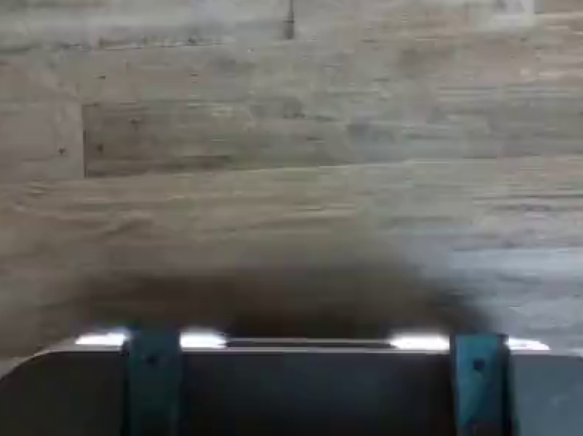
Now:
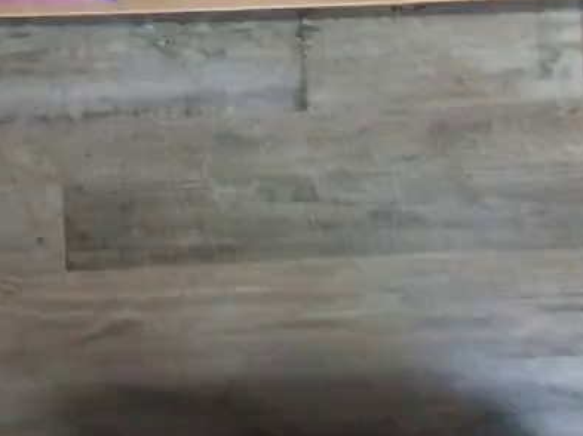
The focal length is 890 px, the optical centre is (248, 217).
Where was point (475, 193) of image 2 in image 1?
[438, 110]
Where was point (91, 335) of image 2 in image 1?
[107, 233]
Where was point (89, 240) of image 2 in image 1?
[105, 152]
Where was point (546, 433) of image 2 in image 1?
[496, 315]
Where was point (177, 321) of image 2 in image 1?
[181, 221]
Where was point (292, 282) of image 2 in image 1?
[281, 187]
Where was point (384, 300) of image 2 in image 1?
[360, 202]
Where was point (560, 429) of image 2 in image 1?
[508, 311]
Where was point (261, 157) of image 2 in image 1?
[254, 80]
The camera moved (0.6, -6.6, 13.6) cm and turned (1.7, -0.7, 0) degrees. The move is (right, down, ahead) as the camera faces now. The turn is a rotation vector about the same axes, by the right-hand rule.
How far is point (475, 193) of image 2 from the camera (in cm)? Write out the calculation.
In image 1: (438, 110)
Lens distortion: small
Corrected for the turn = (438, 110) rotated by (-1.7, 0.7, 0) degrees = (449, 136)
Parallax in y = 136 - 193 = -57 px
Pixels from centre = 136 - 217 = -81 px
Depth = (focal length * move down - pixels from centre * move ahead) / parallax = (890 * (-6.6) - (-81) * 13.6) / (-57) = (-5874 - (-1101.6)) / (-57) = -4772.4 / (-57) = 83.7 cm
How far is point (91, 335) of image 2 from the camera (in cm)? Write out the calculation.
In image 1: (107, 233)
Lens distortion: small
Corrected for the turn = (107, 233) rotated by (-1.7, 0.7, 0) degrees = (118, 259)
Parallax in y = 259 - 335 = -76 px
Pixels from centre = 259 - 217 = 42 px
Depth = (focal length * move down - pixels from centre * move ahead) / parallax = (890 * (-6.6) - 42 * 13.6) / (-76) = (-5874 - 571.2) / (-76) = -6445.2 / (-76) = 84.8 cm
